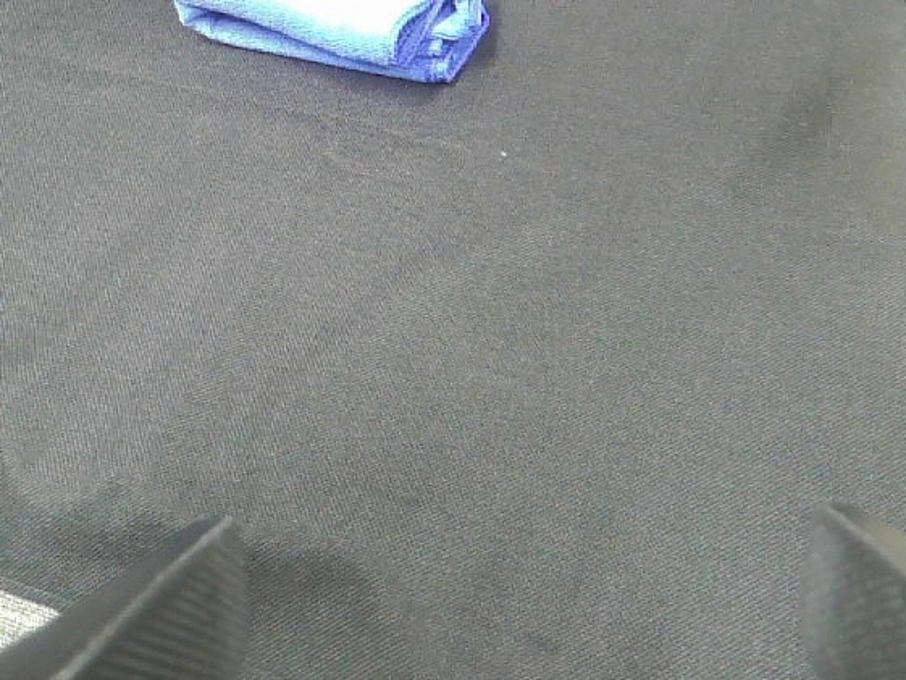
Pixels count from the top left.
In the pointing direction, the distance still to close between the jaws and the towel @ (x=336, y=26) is 396 millimeters.
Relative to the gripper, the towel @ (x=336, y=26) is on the left.
